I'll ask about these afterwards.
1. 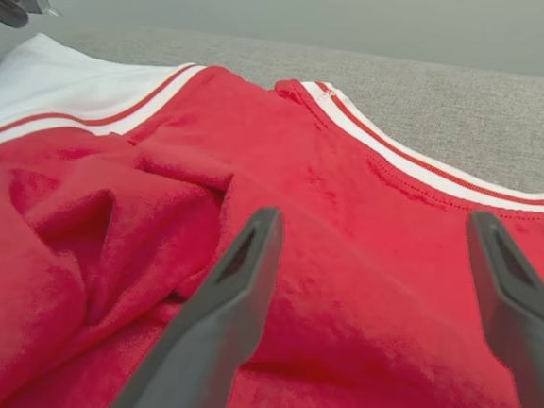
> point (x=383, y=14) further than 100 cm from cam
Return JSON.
{"value": false}
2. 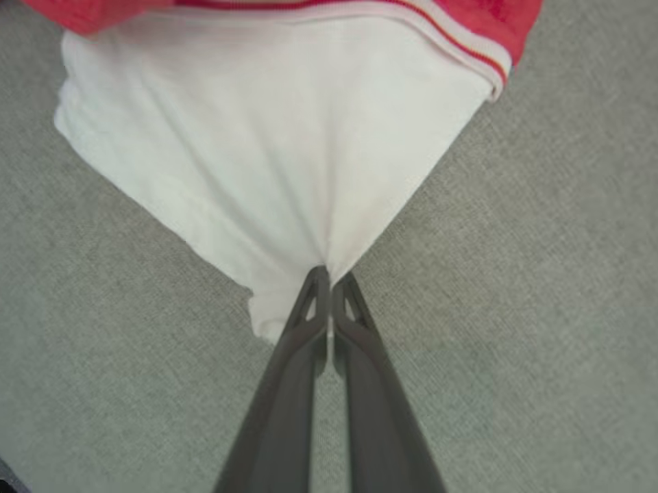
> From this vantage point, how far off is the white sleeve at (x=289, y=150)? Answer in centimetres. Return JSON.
{"value_cm": 12.3}
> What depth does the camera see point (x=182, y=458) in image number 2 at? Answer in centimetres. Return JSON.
{"value_cm": 14.1}
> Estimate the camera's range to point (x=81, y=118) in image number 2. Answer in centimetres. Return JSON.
{"value_cm": 12.2}
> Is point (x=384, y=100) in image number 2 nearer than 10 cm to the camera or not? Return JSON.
{"value": false}
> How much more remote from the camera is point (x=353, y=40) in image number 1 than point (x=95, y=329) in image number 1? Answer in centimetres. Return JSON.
{"value_cm": 36.5}
